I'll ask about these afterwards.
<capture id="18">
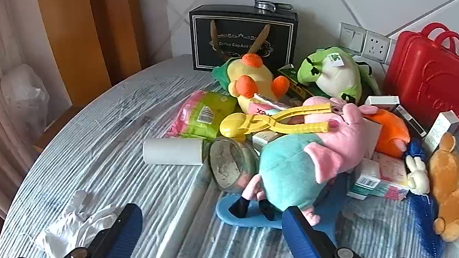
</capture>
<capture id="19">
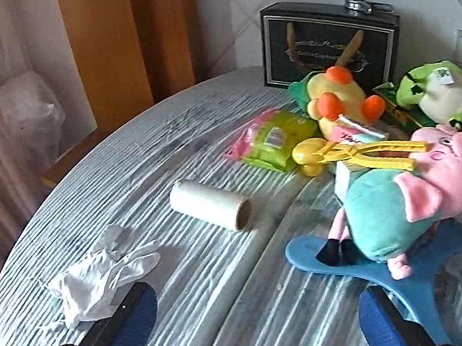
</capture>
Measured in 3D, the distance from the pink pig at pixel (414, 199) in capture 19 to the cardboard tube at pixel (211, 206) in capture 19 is 0.232 metres.
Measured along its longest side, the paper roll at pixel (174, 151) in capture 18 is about 0.099 metres.
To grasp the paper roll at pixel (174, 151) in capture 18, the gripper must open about 0.046 metres.
